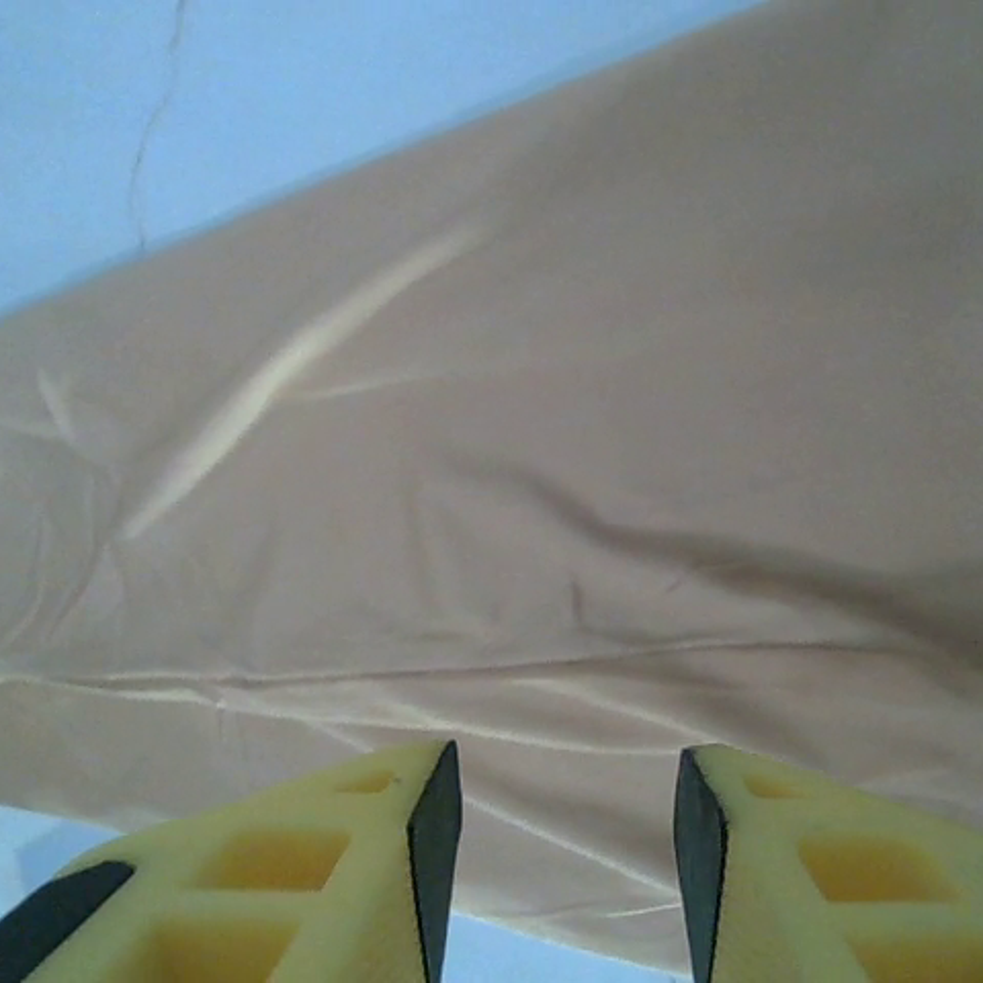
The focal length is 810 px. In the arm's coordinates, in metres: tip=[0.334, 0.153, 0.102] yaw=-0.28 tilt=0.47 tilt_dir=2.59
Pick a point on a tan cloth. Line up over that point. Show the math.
Tan cloth: pixel (687, 404)
Going straight down, the gripper lands at: (751, 528)
Offset right in the image ≈ -0.015 m
Offset up in the image ≈ 0.025 m
Image right, in the arm's axes = (cos(yaw), sin(yaw)) = (cos(-0.28), sin(-0.28)) = (0.961, -0.276)
Image up, in the arm's axes = (-sin(yaw), cos(yaw)) = (0.276, 0.961)
Move = offset right · image right + offset up · image up = -0.015 · (0.961, -0.276) + 0.025 · (0.276, 0.961) = (-0.008, 0.028) m
Goal = tip + move = (0.334, 0.153) + (-0.008, 0.028) = (0.326, 0.181) m
Length of the move = √((-0.008)² + 0.028²) = 0.029 m
Lined up already (within 0.02 m)? 0.029 ≥ 0.02, so no
